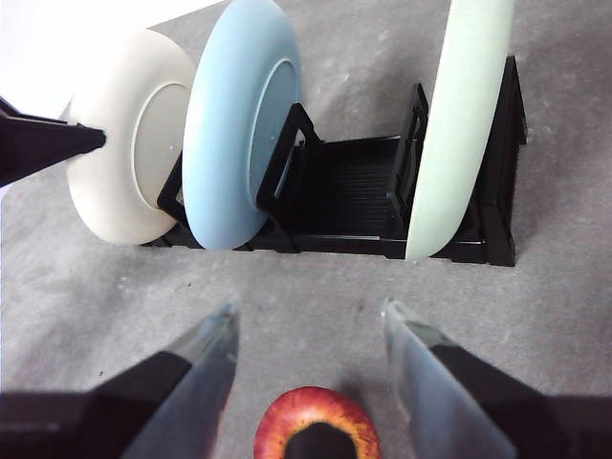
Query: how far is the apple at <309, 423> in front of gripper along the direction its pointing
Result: 7.1 cm
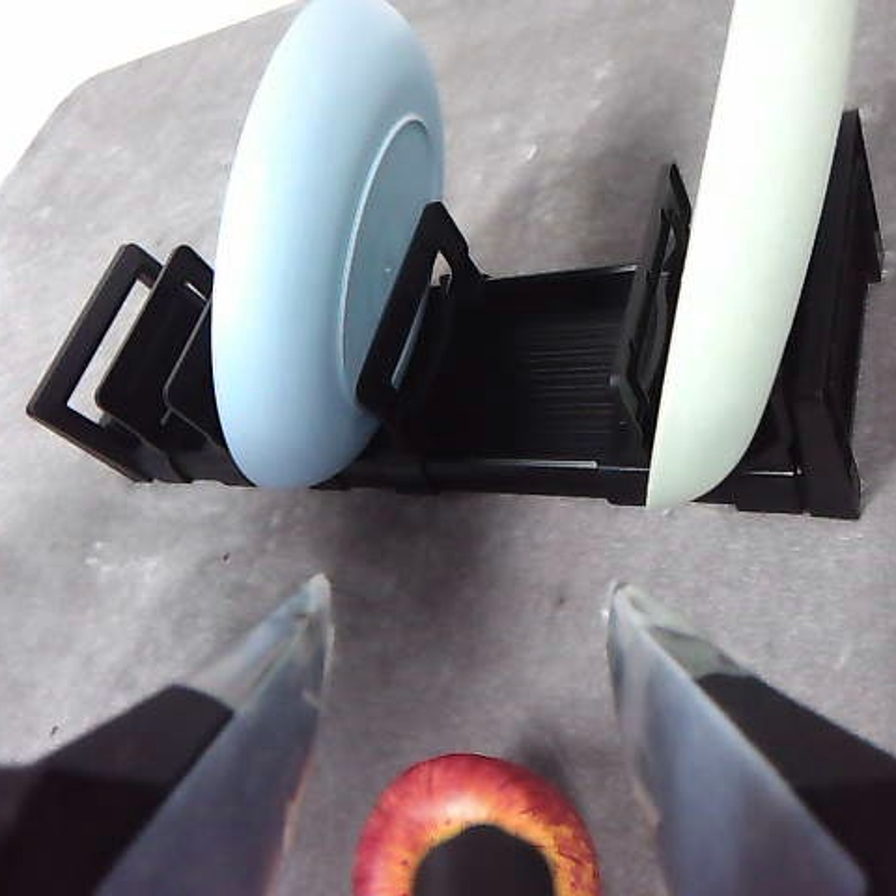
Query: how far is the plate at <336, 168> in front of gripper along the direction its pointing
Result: 16.4 cm
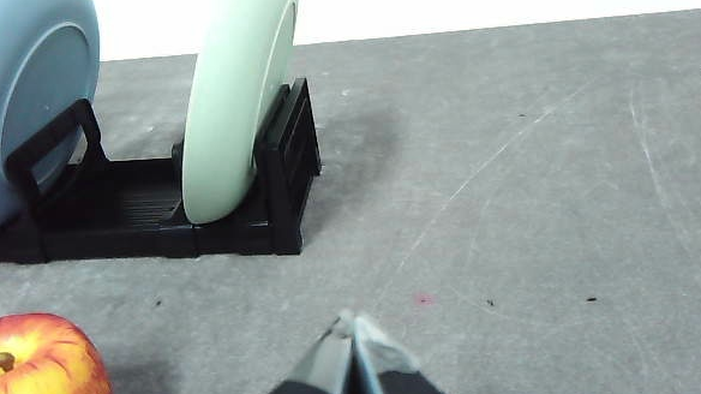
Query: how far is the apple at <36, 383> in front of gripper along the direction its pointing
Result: 5.5 cm
